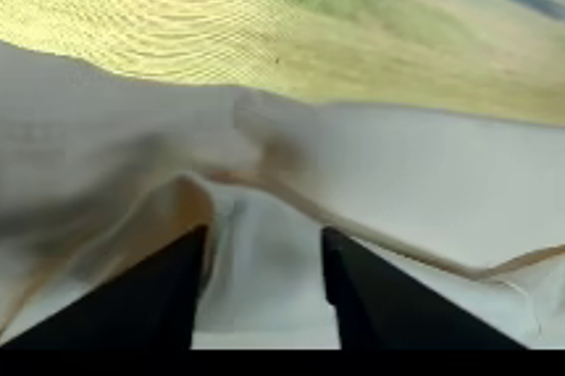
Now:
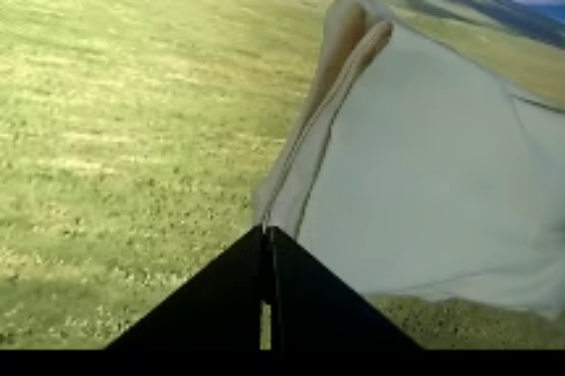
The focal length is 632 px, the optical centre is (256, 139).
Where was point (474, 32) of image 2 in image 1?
out of view
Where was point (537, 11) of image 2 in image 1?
out of view
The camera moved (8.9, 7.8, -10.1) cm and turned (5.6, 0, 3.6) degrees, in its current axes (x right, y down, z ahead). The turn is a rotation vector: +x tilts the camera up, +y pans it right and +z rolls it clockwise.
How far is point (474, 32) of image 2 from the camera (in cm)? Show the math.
Match in image 1: out of view, so can't triangulate
Estimated depth ≈ 48.3 cm
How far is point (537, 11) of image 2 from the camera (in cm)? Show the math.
Match in image 1: out of view, so can't triangulate
Estimated depth ≈ 51.3 cm
